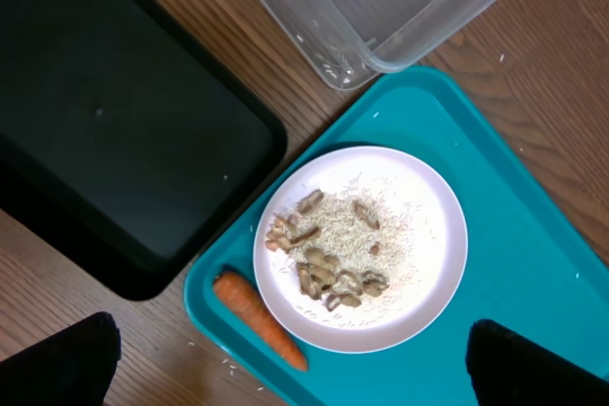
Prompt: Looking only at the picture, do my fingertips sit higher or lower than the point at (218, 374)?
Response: Higher.

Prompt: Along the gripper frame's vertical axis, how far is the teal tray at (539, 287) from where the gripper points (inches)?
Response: 6.2 in down.

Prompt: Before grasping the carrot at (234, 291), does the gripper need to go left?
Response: Yes.

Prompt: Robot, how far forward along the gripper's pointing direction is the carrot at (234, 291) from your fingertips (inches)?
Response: 6.6 in.

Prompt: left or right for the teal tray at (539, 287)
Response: Right.

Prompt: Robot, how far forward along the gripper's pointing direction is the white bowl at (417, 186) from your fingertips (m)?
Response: 0.223 m.

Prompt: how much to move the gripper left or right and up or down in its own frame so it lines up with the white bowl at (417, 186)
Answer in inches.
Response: 4.2 in to the right, 2.1 in down.

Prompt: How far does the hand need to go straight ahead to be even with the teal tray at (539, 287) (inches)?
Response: 8.5 in.

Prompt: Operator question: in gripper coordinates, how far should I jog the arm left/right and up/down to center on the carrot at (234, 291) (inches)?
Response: 1.9 in to the left, 4.9 in down.

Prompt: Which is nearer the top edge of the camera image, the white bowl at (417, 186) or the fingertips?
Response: The white bowl at (417, 186).

